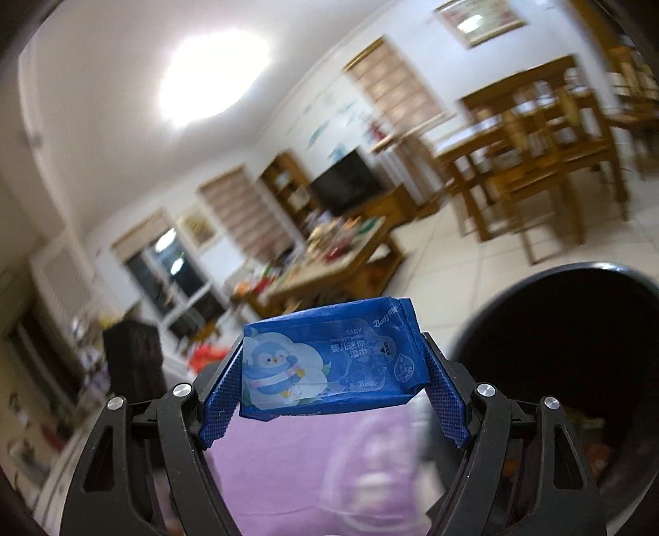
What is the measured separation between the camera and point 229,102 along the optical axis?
2.584 metres

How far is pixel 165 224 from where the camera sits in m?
3.363

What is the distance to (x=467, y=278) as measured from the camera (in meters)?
1.561

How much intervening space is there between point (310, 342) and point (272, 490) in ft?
0.894

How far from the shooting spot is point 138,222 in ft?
10.085

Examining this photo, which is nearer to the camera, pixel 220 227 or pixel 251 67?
pixel 251 67

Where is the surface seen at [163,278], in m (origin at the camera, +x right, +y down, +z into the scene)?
(-2.514, 0.024, 3.253)

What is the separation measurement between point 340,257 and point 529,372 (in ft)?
6.230

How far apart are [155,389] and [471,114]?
143.1 cm

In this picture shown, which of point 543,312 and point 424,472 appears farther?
point 543,312

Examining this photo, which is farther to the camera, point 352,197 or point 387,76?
point 352,197

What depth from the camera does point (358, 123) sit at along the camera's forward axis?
10.769ft

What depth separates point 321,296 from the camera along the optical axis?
2.546 m

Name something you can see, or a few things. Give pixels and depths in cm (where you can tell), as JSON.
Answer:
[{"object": "bin", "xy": [577, 342]}, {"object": "cloth", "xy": [288, 466], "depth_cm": 25.6}]

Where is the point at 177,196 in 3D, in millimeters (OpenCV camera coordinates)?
(-2541, -1332, 3526)

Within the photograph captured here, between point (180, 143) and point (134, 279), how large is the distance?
2.079 m

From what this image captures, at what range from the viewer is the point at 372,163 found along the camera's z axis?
3.365 m

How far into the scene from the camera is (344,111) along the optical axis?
10.657 ft
